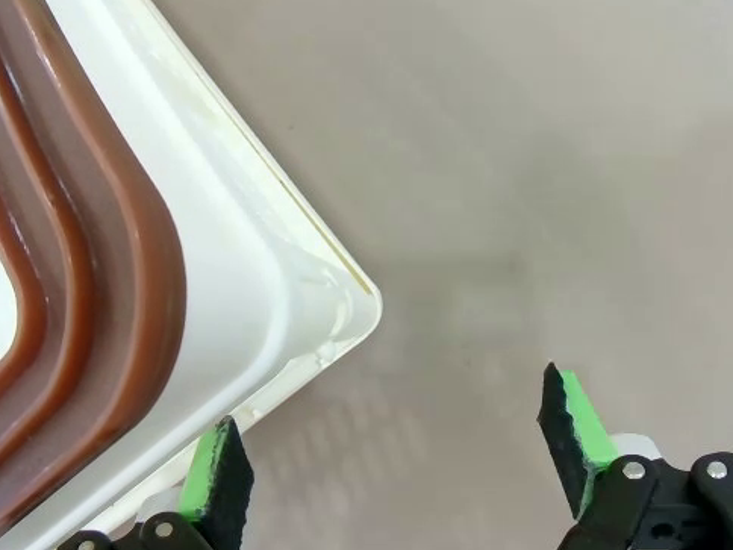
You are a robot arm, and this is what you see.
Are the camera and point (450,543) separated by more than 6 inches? Yep
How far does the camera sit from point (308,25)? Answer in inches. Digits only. 10.3
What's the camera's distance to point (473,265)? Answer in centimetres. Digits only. 24.3
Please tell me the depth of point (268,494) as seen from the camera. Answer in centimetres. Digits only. 24.8
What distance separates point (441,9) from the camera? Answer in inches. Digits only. 9.9
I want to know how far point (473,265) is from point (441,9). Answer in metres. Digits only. 0.130
